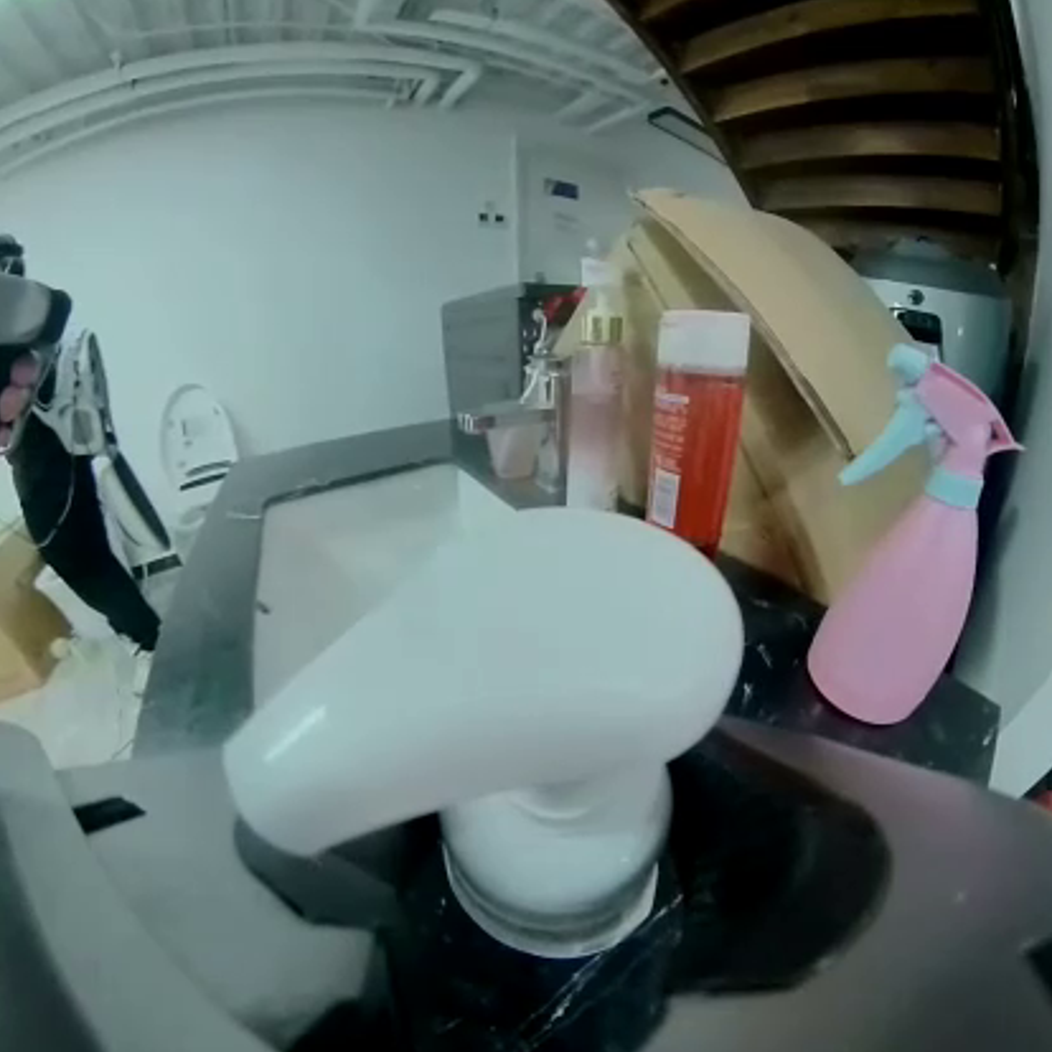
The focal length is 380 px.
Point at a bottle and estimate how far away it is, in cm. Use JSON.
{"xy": [702, 349], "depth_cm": 21.4}
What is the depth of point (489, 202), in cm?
210.3
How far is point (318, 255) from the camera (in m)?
1.67
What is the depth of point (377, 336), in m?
2.04
